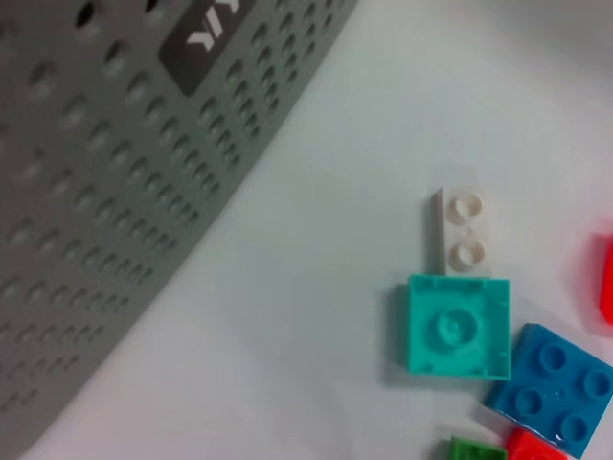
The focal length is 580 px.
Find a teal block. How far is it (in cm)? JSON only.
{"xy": [451, 326], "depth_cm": 19.4}
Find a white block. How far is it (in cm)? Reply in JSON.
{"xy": [462, 240], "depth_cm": 19.6}
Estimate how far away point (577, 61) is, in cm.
21.3
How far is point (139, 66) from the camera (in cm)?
9.5
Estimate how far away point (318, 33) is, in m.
0.172
